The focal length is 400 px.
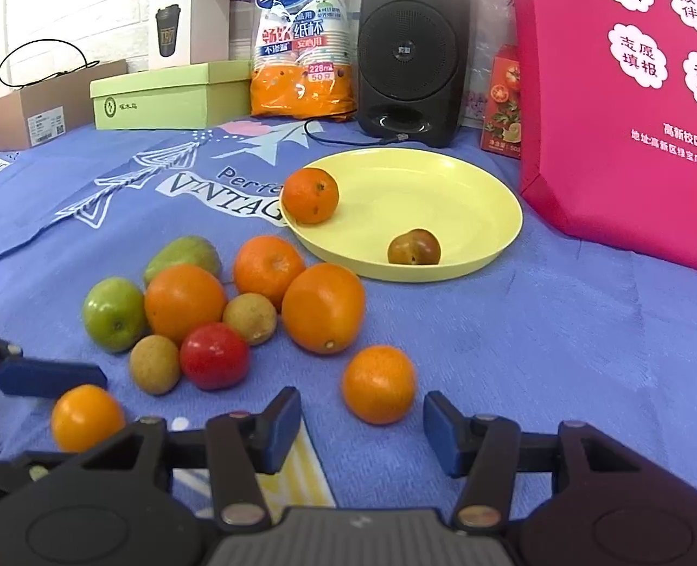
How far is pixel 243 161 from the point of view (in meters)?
0.388

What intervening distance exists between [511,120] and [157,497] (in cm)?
45.8

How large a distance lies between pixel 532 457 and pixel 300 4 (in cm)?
56.9

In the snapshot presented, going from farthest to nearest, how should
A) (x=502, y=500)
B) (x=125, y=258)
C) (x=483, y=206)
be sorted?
1. (x=483, y=206)
2. (x=125, y=258)
3. (x=502, y=500)

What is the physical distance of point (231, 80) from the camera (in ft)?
1.628

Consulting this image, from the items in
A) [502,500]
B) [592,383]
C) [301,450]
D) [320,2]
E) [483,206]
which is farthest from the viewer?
[320,2]

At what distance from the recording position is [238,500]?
0.059 m

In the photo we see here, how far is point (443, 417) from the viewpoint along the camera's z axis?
0.351 ft

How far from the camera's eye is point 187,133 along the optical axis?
0.470 metres

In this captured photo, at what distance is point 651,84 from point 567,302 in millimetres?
244

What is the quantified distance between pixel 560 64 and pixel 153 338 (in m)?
0.357

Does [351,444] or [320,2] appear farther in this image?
[320,2]

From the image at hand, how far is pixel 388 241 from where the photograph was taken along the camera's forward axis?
281 millimetres

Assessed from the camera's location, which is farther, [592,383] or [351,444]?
[592,383]

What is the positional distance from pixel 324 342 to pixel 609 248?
0.845 feet

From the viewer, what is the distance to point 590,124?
0.270 metres

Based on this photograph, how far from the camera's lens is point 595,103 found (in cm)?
26.9

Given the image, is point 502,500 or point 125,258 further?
point 125,258

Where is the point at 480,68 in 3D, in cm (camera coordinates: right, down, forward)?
(18.2, -30.2, 48.4)

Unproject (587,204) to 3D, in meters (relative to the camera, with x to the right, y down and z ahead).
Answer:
(0.188, -0.064, 0.274)

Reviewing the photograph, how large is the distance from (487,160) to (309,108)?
0.820 feet

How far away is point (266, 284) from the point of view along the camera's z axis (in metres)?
0.208

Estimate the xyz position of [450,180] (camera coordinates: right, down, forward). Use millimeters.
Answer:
(93, -95, 355)
